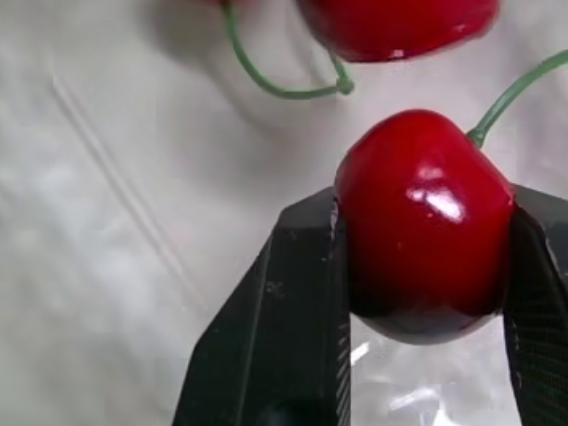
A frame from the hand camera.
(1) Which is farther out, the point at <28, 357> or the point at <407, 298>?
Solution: The point at <28, 357>
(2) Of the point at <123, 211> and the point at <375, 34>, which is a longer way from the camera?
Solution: The point at <123, 211>
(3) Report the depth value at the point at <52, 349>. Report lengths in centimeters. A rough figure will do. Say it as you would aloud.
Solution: Sixteen centimetres
